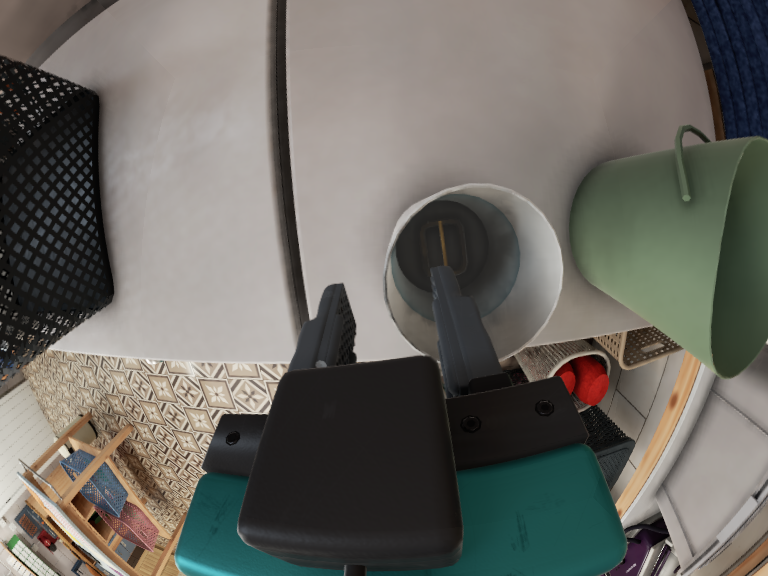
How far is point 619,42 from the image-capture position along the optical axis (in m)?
0.210

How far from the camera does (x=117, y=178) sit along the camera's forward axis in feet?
0.875

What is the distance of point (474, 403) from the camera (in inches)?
2.65

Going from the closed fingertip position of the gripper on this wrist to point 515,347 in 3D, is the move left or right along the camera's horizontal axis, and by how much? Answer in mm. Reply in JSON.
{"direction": "right", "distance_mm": 72}

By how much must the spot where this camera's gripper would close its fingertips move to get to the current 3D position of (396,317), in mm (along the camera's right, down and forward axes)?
(3, 11, 6)

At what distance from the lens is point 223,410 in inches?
54.50

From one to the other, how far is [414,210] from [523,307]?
0.326 feet

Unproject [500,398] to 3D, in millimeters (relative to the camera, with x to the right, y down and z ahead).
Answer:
(28, 26, 67)

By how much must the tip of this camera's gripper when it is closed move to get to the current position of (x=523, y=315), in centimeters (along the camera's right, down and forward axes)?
(8.4, 1.2, 2.3)

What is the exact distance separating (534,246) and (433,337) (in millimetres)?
86

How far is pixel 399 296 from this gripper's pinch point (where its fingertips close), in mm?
47

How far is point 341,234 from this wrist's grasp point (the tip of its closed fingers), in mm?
146

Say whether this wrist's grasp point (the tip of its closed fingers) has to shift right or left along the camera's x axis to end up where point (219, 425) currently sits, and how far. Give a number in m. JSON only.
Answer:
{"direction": "left", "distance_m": 0.051}

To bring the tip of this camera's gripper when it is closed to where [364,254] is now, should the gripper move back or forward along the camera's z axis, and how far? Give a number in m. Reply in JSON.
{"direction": "forward", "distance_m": 0.133}

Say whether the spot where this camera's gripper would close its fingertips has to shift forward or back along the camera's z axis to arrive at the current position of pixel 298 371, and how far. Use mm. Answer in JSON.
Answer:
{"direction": "back", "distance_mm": 101}

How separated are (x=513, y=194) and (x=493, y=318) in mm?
95

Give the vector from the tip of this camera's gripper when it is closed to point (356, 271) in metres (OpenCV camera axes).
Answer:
(-0.030, -0.021, 0.138)

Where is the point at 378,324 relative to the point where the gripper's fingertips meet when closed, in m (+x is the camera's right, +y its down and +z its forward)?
(-0.009, 0.032, 0.153)

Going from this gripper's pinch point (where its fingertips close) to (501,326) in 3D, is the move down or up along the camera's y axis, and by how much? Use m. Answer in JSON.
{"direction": "down", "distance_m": 0.020}

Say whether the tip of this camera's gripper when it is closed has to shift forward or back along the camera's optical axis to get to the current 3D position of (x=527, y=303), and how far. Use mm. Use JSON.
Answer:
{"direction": "forward", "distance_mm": 25}
